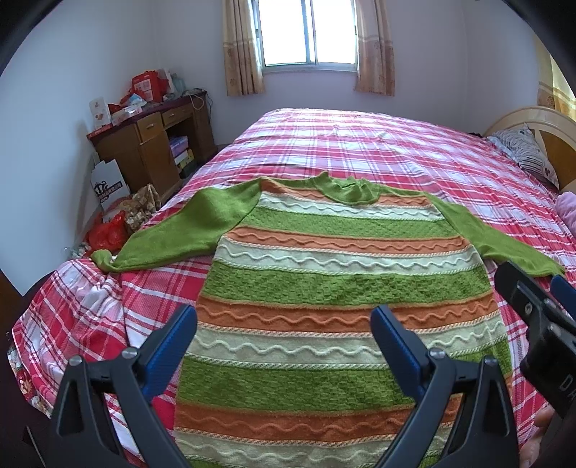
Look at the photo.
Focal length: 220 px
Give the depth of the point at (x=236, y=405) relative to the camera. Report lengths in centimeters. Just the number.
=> 17.1
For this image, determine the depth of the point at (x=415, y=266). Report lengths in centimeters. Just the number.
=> 26.5
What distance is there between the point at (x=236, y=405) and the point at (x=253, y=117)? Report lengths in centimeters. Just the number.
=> 236.0
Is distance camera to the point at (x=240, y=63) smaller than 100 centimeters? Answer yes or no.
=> No.
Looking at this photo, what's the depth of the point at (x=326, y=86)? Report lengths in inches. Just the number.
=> 66.3
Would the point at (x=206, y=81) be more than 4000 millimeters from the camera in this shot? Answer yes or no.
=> No.
